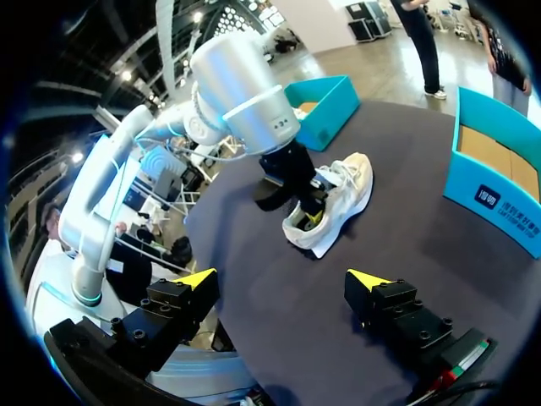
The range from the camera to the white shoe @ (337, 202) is 354mm.
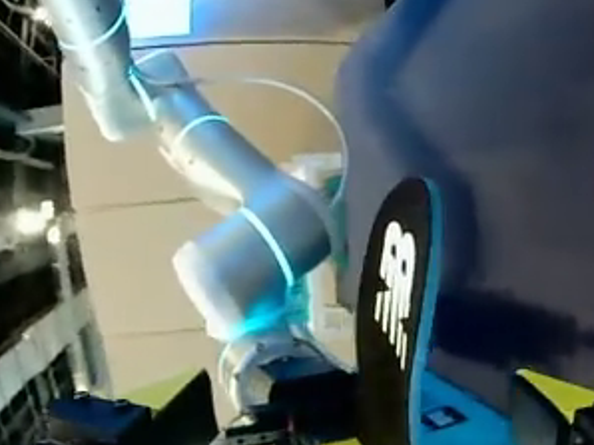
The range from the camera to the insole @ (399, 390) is 156mm.
